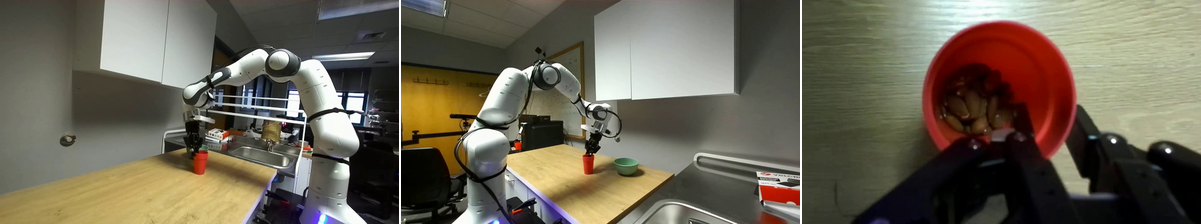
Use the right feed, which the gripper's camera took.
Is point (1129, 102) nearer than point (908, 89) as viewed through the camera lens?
No

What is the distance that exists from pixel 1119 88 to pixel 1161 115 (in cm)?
4.6

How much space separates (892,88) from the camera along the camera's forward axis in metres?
0.24

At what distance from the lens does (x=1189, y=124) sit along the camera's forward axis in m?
0.30

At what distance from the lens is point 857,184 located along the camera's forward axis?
0.23m

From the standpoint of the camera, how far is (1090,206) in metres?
0.10

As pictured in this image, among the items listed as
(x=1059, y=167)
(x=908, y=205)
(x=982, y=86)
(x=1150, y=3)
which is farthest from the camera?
(x=1150, y=3)

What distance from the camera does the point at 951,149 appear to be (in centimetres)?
11.8

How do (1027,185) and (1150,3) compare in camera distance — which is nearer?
(1027,185)

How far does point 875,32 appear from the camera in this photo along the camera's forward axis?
23.7 cm

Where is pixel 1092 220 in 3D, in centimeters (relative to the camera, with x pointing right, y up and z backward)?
(2.5, -3.0, -9.1)

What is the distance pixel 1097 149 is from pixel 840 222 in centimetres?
19.7

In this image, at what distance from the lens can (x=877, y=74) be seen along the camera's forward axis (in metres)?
0.24

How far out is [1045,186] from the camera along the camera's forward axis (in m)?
0.10

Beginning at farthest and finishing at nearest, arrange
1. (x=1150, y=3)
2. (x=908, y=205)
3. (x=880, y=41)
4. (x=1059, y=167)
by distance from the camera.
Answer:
(x=1150, y=3), (x=1059, y=167), (x=880, y=41), (x=908, y=205)

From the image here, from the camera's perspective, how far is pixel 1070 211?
8.3 cm

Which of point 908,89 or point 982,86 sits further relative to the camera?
point 908,89

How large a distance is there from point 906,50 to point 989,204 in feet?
0.45

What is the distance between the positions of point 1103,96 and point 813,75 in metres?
0.23

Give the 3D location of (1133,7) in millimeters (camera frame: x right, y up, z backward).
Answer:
(117, 93, -286)

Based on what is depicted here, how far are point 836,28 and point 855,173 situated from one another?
0.359ft

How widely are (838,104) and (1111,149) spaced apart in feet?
0.64

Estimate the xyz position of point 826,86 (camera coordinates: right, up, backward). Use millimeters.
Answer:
(-130, 19, -229)
